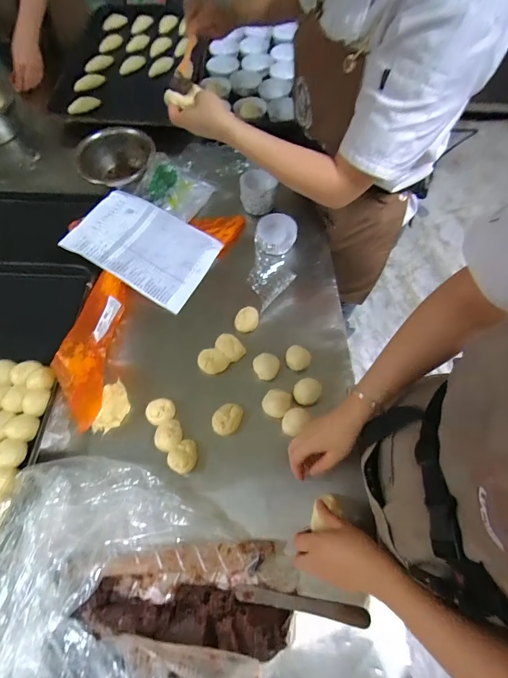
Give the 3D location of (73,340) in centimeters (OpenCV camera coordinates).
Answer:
(-32.0, 0.2, 59.8)

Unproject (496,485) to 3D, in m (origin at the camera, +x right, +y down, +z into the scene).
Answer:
(0.179, 0.108, 0.249)

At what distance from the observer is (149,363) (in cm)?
73.1

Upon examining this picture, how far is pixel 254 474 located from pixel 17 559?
14.97 inches

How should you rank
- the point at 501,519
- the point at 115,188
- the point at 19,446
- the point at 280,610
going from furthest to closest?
the point at 115,188 > the point at 19,446 > the point at 280,610 > the point at 501,519

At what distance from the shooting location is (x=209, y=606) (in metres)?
0.50

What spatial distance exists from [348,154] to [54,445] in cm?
70.3

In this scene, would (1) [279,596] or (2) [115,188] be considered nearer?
(1) [279,596]

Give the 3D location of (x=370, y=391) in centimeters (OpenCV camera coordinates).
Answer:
(16.5, 7.4, 47.7)

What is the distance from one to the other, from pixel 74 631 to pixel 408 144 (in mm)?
808

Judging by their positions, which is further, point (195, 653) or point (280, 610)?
point (280, 610)

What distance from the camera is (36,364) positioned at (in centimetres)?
63.9

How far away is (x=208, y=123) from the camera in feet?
1.90

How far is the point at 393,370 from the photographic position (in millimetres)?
476

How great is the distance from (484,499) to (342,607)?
37.9 cm

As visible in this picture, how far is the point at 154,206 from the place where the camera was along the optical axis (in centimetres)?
80.2

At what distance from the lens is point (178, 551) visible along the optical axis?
1.716ft

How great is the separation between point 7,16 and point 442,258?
2.06 meters

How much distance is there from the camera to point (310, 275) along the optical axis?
78.6cm

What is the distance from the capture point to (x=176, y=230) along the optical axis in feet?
2.63

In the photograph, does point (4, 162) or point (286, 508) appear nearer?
point (286, 508)

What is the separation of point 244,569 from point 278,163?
66.4cm

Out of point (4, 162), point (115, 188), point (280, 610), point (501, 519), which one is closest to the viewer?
point (501, 519)
